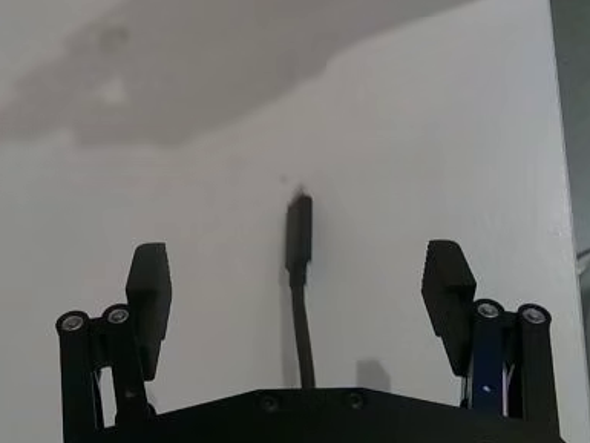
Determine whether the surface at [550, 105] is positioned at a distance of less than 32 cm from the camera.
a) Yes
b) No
a) Yes
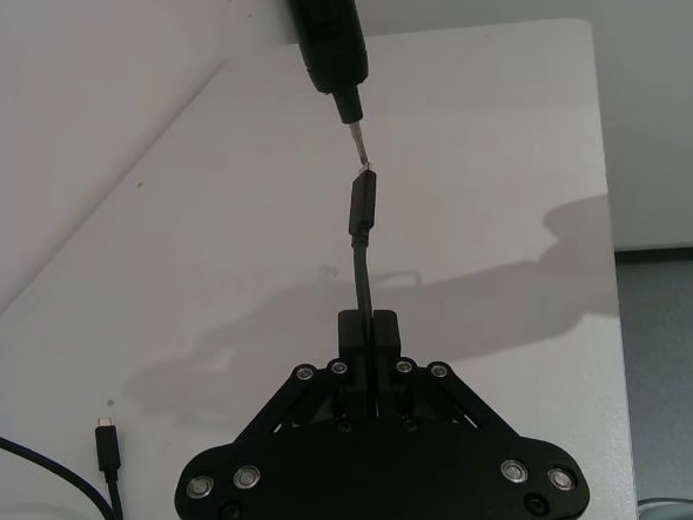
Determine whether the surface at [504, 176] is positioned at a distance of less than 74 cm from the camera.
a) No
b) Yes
b) Yes
